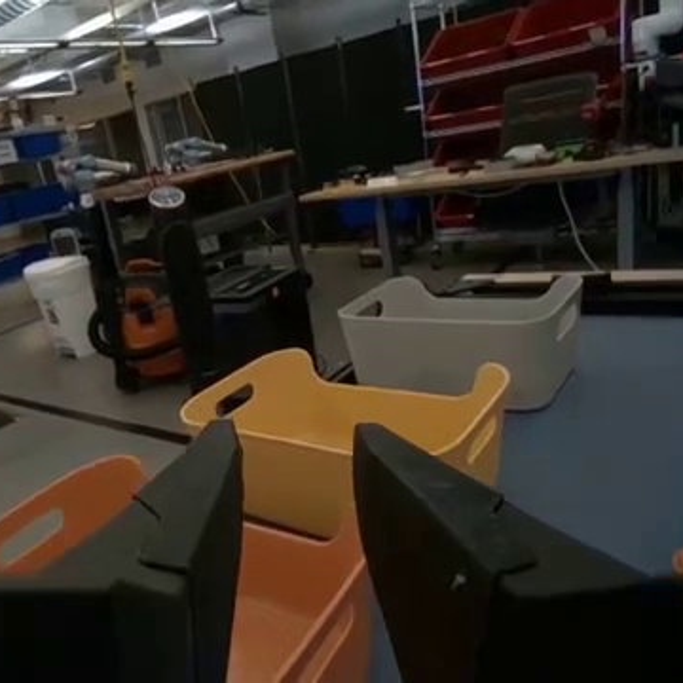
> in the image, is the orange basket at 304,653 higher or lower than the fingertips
Lower.
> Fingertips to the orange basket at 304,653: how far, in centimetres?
14.4 cm.
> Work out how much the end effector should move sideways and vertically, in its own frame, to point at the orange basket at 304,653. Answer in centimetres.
0.9 cm to the right and 12.3 cm down.
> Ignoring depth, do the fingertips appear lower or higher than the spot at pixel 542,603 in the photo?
Higher.
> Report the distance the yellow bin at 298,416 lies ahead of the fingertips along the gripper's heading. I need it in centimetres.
37.5 cm.
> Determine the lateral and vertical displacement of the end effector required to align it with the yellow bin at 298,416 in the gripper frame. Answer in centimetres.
2.9 cm to the right and 17.8 cm down.
